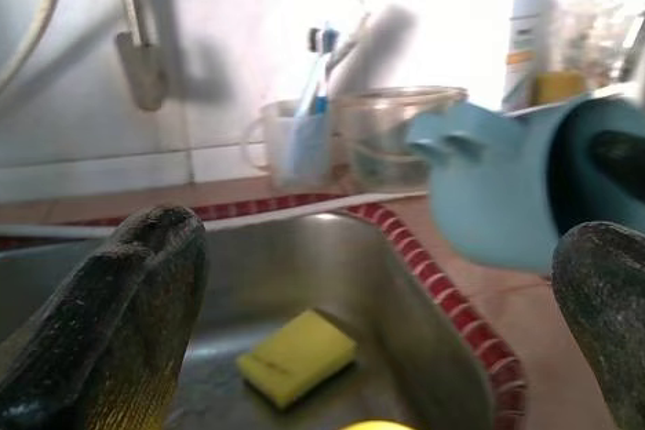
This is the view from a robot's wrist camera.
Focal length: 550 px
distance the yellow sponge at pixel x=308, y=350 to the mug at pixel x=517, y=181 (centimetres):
35.5
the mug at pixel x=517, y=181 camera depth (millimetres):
232
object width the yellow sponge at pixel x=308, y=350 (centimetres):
9.6
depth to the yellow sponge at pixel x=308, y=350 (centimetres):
53.1
